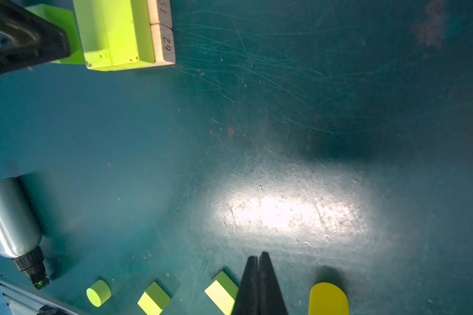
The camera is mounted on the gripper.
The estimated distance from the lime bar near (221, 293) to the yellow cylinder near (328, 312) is 10.3 cm.
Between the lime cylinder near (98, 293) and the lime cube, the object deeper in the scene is the lime cylinder.
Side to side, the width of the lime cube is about 3.4 cm.
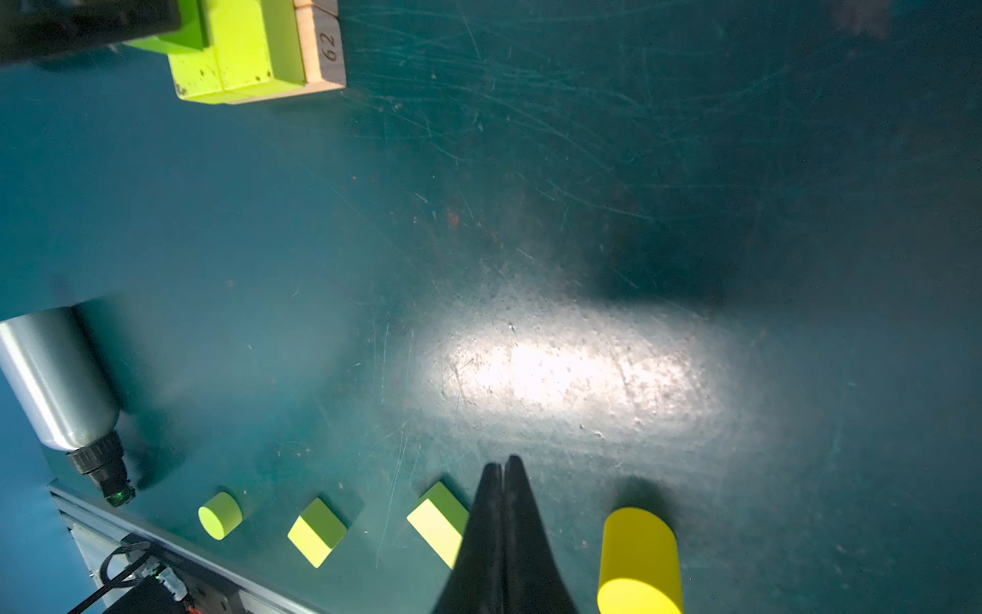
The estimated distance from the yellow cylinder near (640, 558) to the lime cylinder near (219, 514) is 32.1 cm.
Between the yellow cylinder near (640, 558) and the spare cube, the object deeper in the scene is the spare cube.
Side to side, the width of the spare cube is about 3.0 cm.
